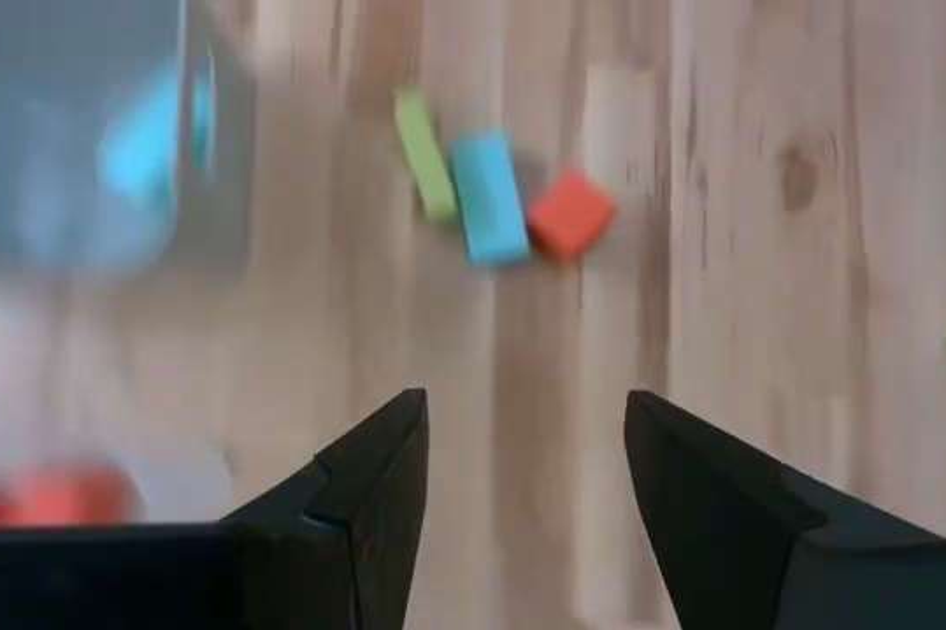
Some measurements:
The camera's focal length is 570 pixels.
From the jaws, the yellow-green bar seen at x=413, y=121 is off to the left as seen in the photo.
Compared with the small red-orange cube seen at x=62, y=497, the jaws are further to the right in the image.
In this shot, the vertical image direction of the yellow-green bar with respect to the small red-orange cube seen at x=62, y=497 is up.
